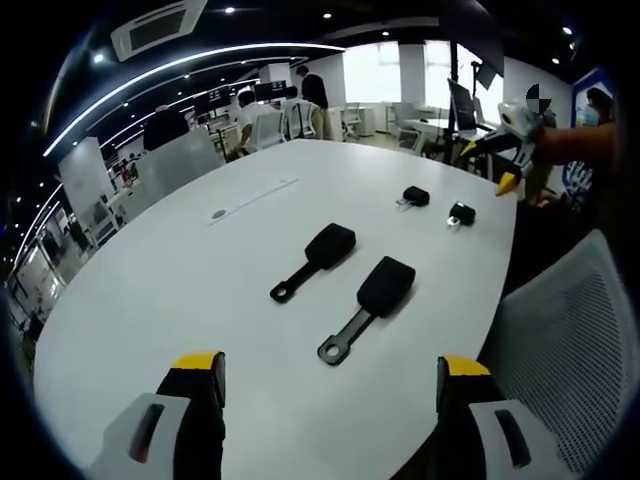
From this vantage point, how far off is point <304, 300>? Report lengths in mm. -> 280 mm
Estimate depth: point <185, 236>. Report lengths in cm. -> 44.3 cm
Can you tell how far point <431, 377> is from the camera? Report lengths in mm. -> 183 mm
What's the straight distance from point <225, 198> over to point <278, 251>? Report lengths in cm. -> 34.6 cm
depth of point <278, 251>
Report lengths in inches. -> 14.2 in
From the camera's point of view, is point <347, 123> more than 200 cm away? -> Yes
